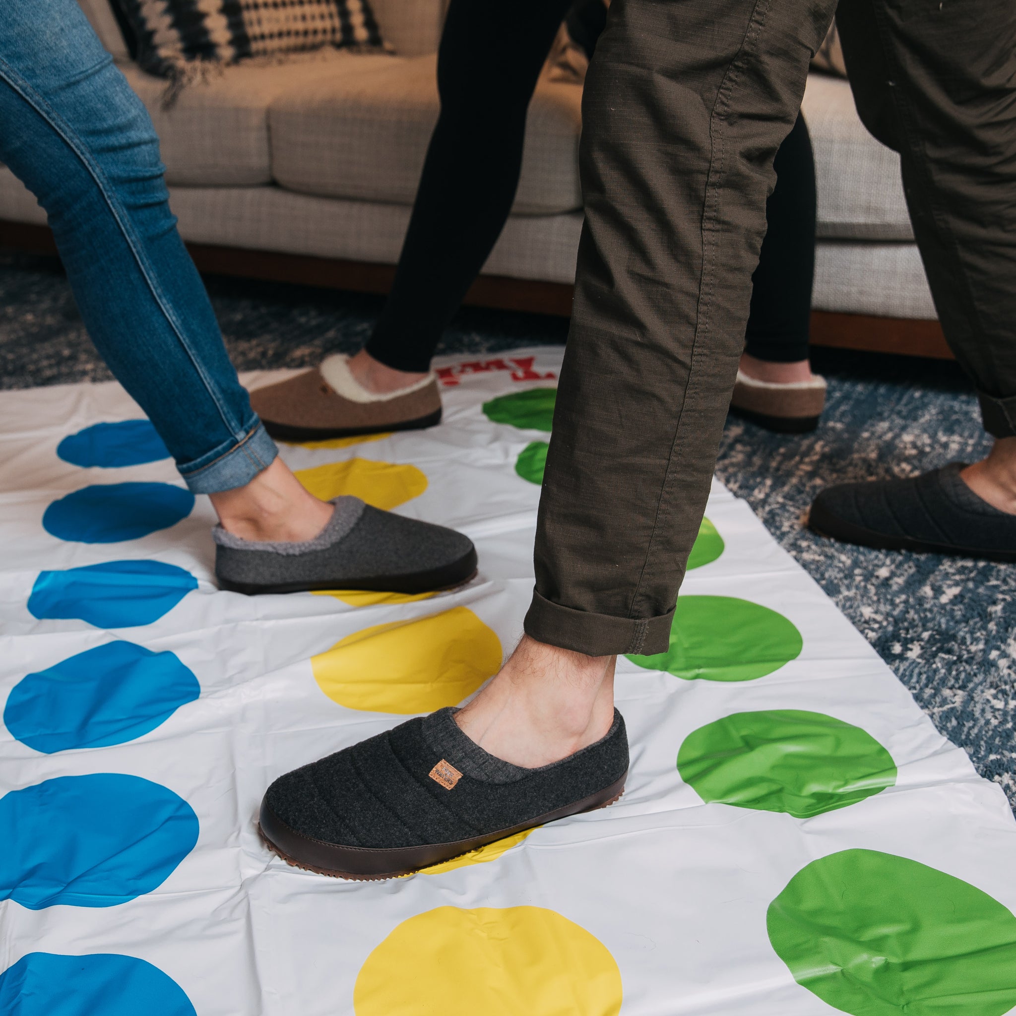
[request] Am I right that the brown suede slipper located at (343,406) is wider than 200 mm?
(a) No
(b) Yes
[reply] a
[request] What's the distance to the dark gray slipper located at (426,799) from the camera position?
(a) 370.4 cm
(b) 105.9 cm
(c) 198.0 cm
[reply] b
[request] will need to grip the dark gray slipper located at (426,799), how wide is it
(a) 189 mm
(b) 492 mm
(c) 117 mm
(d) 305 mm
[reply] c
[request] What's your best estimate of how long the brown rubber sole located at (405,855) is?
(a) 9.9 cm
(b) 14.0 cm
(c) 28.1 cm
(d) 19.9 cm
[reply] c
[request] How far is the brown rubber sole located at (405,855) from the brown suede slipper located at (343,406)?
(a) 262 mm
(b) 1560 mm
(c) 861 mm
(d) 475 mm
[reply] c
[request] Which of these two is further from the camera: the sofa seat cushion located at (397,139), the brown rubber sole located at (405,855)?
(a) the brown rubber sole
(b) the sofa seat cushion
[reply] b
